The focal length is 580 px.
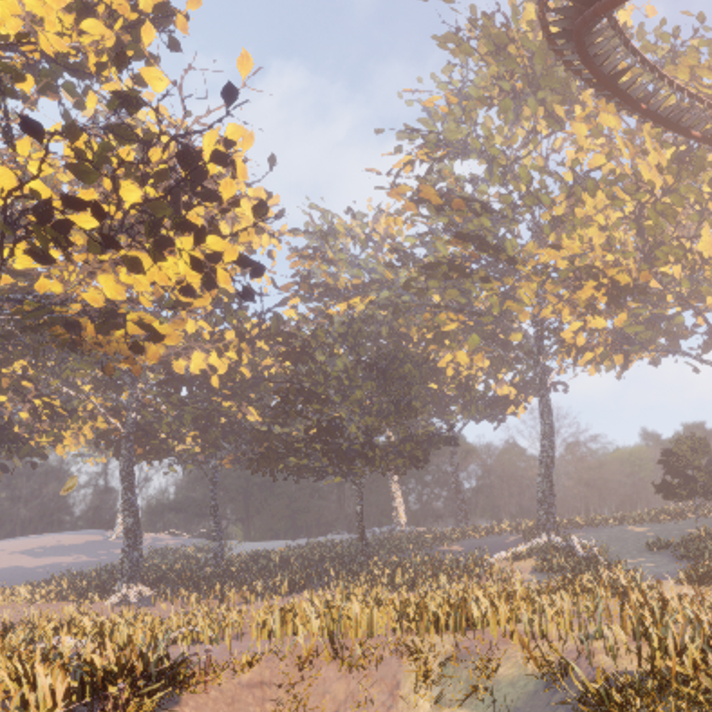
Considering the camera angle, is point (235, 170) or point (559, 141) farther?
point (559, 141)

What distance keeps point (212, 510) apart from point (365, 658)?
38.4 meters

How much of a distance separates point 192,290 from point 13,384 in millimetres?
25143

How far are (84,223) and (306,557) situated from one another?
103 ft

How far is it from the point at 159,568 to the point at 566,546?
112ft

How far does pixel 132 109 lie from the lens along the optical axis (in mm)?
21445

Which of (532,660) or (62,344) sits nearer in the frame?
(532,660)

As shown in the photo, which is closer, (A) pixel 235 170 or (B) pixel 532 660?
(B) pixel 532 660

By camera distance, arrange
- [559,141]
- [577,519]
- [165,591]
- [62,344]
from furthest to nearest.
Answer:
[577,519], [559,141], [165,591], [62,344]

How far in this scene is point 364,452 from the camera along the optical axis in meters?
37.3

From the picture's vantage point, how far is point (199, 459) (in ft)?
173

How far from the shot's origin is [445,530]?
173 ft

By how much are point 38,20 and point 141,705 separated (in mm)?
25962

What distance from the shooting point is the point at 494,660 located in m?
12.4

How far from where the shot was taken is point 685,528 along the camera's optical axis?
3679 centimetres

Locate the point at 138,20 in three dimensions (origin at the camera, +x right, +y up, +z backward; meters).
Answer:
(-9.05, 14.11, -29.00)

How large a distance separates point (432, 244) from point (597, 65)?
67.4 feet

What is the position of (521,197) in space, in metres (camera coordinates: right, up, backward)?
(10.06, 9.19, -35.16)

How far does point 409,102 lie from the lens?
47.4 m

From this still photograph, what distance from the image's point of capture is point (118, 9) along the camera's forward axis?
2852cm

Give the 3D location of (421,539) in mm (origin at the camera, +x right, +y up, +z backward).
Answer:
(6254, -17266, -51717)

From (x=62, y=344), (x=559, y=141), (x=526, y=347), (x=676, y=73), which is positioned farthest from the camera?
(x=526, y=347)

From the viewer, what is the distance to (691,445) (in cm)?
3426
